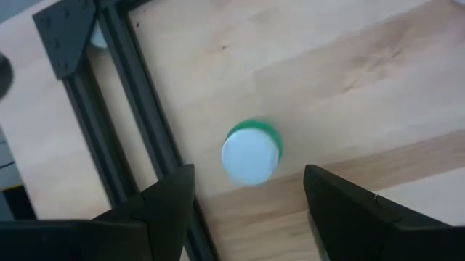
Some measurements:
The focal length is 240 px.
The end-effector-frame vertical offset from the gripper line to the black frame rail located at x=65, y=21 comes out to 78 millimeters up.
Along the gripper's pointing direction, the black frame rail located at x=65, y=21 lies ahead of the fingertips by 124 millimeters.
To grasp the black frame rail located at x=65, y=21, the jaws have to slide left.
